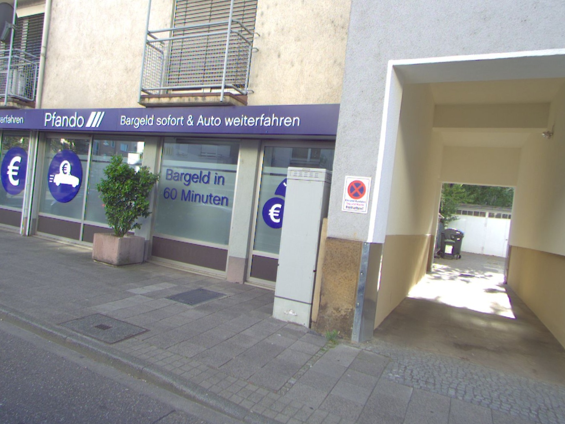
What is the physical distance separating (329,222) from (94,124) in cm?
564

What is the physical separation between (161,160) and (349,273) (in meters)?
4.77

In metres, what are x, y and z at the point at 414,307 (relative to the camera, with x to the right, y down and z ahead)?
(2.31, 1.63, 7.27)

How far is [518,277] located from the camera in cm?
1119

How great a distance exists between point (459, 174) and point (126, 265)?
11203 millimetres

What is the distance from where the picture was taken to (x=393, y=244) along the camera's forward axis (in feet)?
19.3

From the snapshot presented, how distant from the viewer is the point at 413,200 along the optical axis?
7.59 meters

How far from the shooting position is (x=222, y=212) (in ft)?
23.5

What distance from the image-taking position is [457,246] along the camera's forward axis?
67.4 feet

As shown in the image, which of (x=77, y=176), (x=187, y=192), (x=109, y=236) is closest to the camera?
(x=109, y=236)

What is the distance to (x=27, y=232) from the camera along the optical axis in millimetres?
9135

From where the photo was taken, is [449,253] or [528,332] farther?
[449,253]

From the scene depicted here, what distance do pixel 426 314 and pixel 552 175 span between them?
11.9 feet

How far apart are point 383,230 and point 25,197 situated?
8.64 m

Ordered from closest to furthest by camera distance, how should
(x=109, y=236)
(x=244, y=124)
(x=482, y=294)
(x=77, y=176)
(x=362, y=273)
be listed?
(x=362, y=273), (x=244, y=124), (x=109, y=236), (x=77, y=176), (x=482, y=294)

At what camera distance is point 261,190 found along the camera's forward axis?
690 cm

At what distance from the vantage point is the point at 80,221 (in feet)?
28.3

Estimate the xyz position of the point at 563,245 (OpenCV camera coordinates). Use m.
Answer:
(4.19, 0.48, 6.35)

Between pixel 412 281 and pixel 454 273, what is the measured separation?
269 inches

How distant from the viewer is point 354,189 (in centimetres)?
474

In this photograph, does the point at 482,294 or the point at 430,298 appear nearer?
the point at 430,298

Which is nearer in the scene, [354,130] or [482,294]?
[354,130]

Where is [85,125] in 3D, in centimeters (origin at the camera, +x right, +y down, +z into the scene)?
(-405, -171, 793)
